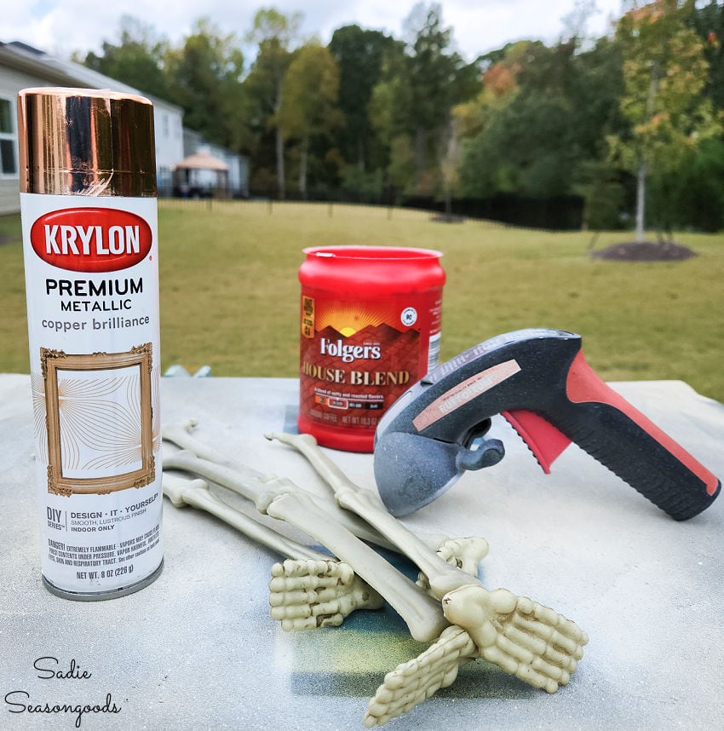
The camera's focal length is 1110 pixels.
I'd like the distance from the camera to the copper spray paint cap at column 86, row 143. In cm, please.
42.4 cm

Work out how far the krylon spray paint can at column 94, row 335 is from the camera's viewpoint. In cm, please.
44.5 cm

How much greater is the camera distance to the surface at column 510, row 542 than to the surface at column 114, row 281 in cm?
12.0 cm

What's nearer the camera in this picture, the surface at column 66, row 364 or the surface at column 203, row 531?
The surface at column 66, row 364

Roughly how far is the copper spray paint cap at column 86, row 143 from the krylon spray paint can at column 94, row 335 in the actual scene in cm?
7.5 cm

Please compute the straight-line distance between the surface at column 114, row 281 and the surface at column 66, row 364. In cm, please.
3.9 cm

